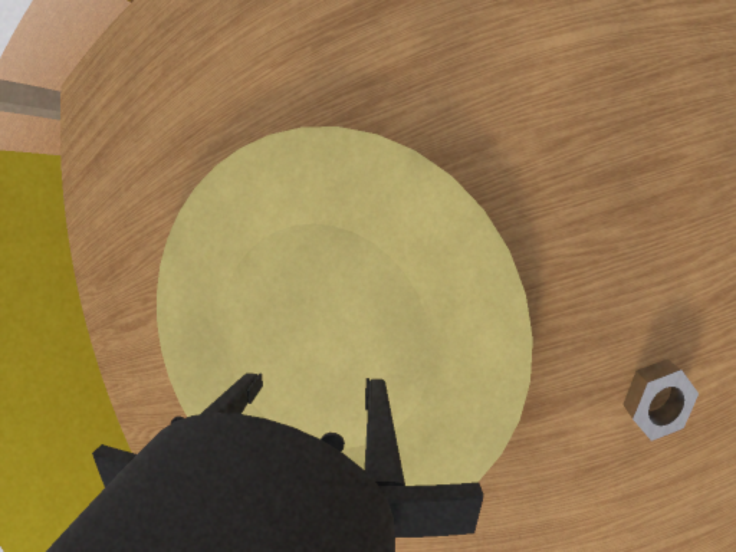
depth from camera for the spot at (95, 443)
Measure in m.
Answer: 0.448 m
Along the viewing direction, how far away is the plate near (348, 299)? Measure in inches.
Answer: 8.7 in
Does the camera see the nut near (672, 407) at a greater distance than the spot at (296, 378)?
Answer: no
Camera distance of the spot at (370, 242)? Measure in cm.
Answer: 21.3 cm
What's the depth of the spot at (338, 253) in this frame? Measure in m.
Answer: 0.220 m
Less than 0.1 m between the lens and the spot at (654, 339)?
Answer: no
